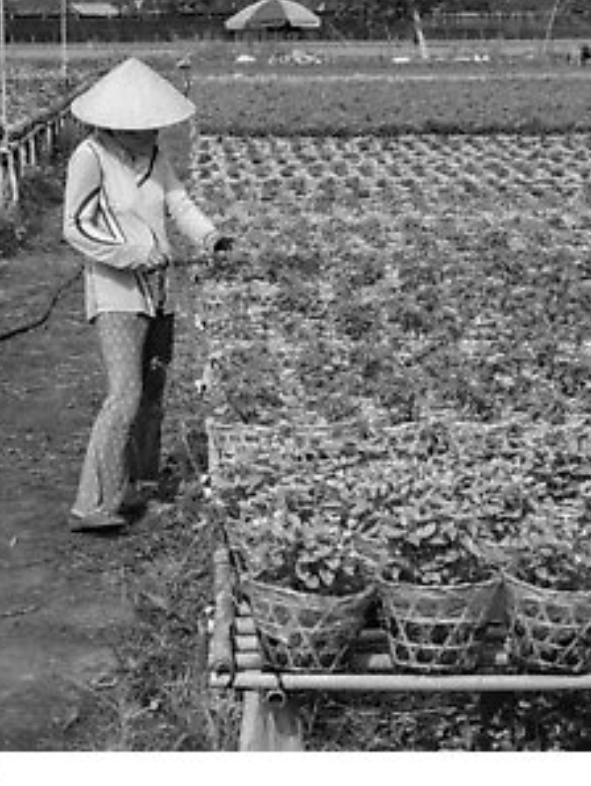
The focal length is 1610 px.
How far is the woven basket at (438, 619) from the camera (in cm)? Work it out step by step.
Endpoints: (378, 595), (499, 595)
Actual size ~ 31.4 cm
Size in pixels = 499 - 378 = 121 px
Depth = focal length * actual size / size in pixels = 1610 * 31.4 / 121 = 417.8 cm
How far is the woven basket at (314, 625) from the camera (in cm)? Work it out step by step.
Endpoints: (244, 597), (372, 597)
Actual size ~ 33.0 cm
Size in pixels = 372 - 244 = 128 px
Depth = focal length * actual size / size in pixels = 1610 * 33.0 / 128 = 415.1 cm
